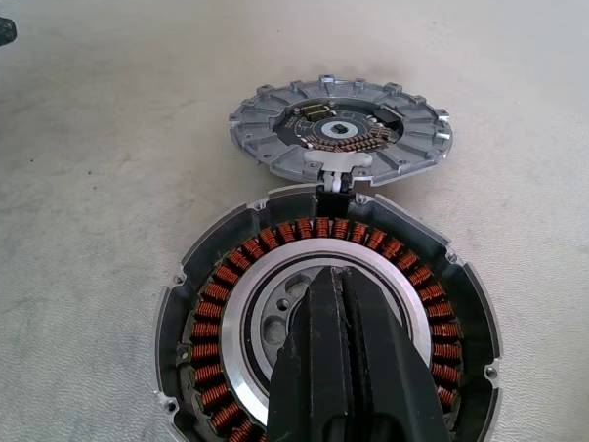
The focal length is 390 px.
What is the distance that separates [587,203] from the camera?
6.26 inches

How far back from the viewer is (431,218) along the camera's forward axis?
0.505 feet

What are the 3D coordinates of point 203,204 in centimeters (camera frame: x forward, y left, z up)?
(15.6, 3.6, 0.7)

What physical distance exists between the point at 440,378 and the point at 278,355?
5.5 cm

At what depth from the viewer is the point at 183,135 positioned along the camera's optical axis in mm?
176

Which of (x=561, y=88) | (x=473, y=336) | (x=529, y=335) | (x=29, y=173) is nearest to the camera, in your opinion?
(x=473, y=336)

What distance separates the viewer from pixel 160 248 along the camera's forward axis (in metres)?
0.14

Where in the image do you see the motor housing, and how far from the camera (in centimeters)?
(273, 329), 10.8 centimeters

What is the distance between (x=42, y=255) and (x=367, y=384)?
5.21 inches

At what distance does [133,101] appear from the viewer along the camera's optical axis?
188 mm

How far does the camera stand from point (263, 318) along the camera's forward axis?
107 millimetres

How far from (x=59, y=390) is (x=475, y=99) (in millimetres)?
212

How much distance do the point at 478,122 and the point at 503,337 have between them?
104 millimetres

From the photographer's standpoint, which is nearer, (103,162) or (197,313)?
(197,313)

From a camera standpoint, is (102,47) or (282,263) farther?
(102,47)

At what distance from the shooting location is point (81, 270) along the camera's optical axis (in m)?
0.14

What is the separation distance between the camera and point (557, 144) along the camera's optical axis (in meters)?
0.18

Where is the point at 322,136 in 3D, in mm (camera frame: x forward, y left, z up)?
(159, -12, 35)
